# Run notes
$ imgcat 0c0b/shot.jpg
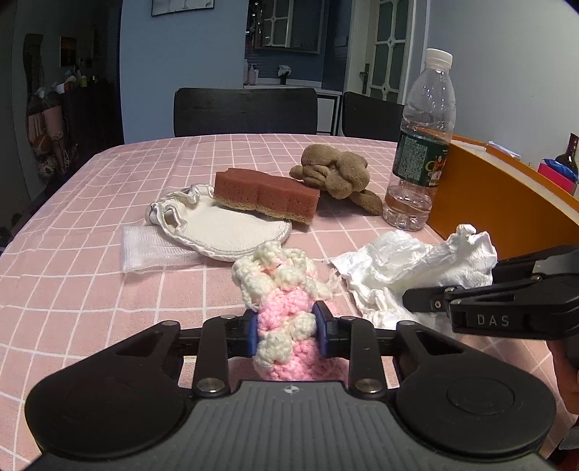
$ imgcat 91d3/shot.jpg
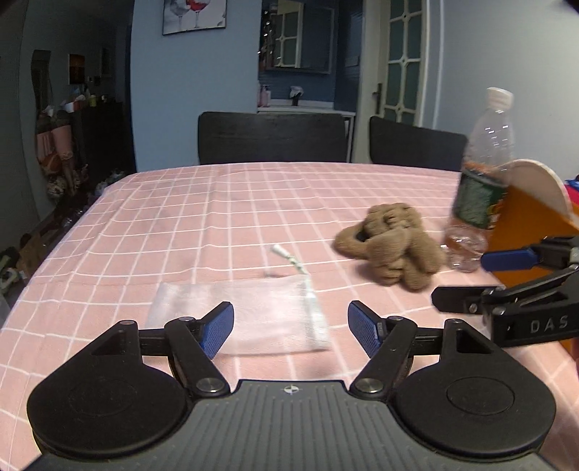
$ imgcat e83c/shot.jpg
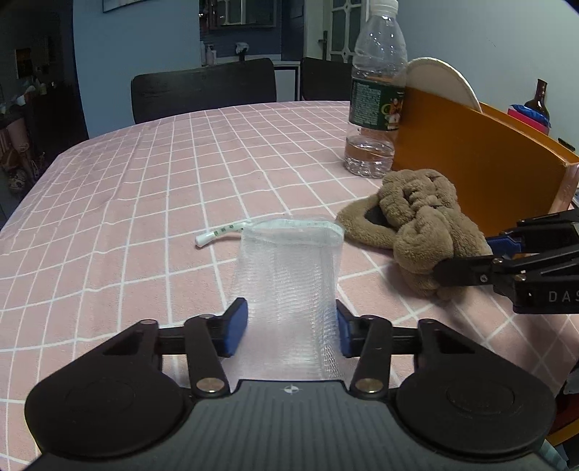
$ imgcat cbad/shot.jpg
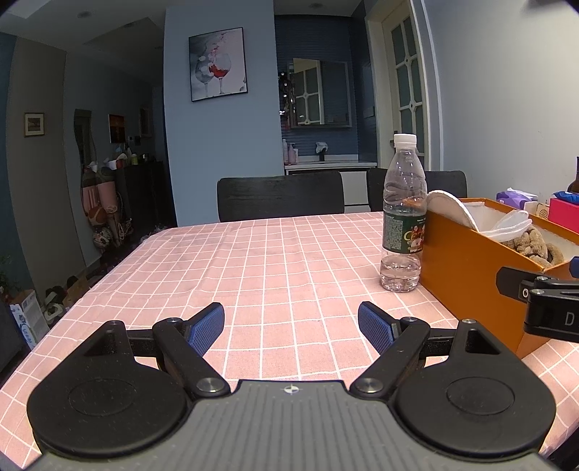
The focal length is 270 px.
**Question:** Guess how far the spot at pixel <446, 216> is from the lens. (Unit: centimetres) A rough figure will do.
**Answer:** 31 cm.

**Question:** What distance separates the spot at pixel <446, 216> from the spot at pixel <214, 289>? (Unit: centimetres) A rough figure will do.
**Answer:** 35 cm.

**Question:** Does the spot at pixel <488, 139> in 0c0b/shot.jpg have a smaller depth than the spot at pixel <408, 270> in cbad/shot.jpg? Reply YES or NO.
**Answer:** NO.

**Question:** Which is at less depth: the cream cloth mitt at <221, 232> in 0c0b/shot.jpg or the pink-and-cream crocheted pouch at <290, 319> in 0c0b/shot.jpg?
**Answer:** The pink-and-cream crocheted pouch.

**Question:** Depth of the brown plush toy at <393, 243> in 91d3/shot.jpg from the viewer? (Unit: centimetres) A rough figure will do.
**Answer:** 25 cm.

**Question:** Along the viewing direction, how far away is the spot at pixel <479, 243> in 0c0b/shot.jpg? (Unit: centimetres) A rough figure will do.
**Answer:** 16 cm.

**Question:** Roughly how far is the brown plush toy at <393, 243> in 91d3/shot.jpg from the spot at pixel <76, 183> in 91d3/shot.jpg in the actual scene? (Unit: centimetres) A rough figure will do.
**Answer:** 277 cm.

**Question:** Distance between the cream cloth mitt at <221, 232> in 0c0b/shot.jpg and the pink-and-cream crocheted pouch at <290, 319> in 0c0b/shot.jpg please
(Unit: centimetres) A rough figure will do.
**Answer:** 16 cm.

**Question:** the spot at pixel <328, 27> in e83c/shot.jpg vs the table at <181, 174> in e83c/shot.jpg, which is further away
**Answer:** The spot at pixel <328, 27> in e83c/shot.jpg.

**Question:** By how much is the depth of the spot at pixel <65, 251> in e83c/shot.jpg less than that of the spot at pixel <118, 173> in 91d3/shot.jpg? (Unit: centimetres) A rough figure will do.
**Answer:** 242 cm.

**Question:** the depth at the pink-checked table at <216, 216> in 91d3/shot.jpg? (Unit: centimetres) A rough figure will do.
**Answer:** 38 cm.

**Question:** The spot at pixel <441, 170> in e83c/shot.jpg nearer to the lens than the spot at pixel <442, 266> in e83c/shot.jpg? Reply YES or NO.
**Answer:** NO.

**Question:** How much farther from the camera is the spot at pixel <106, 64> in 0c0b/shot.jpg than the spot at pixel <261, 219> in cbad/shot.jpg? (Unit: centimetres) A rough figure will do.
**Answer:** 155 cm.

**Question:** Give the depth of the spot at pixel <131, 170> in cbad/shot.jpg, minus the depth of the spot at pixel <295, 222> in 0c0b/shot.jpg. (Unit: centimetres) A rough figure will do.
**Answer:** 231 cm.

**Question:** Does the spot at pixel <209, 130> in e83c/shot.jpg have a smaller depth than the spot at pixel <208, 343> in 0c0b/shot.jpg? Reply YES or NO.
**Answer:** NO.

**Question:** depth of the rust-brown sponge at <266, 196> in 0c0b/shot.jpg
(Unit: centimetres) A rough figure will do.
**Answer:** 28 cm.

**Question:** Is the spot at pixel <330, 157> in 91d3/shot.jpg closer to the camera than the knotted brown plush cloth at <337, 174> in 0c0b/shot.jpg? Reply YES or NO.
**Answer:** NO.

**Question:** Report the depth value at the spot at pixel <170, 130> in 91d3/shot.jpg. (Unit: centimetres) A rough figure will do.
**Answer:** 163 cm.

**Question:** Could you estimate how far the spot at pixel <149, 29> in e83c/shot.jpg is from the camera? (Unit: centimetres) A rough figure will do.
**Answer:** 116 cm.

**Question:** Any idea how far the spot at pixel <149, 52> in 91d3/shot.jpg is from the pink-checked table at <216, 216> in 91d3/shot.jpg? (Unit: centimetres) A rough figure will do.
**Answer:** 174 cm.

